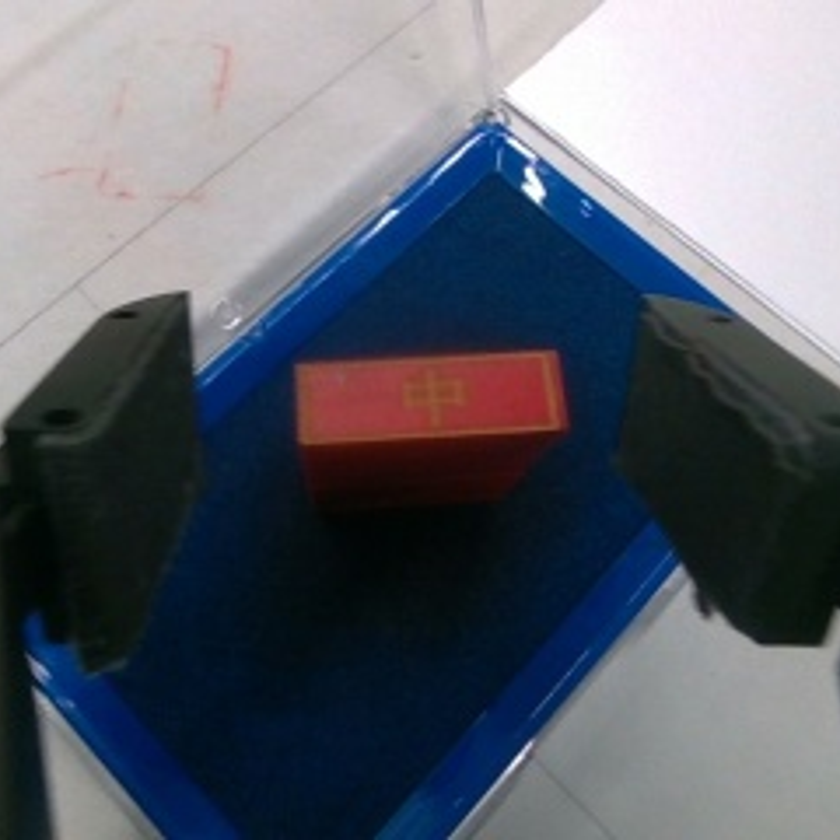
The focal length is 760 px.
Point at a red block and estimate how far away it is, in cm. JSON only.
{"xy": [428, 428], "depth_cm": 9.2}
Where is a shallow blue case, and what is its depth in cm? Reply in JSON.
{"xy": [369, 652], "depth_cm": 12.3}
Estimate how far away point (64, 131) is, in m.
0.170
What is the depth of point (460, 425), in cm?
9.2
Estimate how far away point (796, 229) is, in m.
0.162
